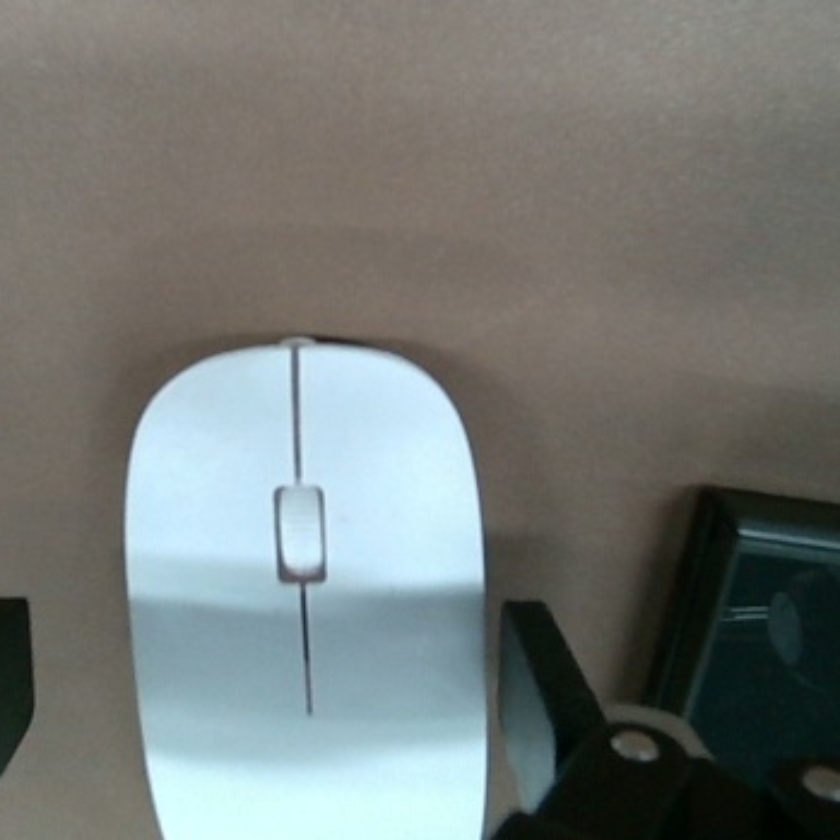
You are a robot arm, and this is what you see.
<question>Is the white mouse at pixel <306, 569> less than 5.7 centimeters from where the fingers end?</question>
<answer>yes</answer>
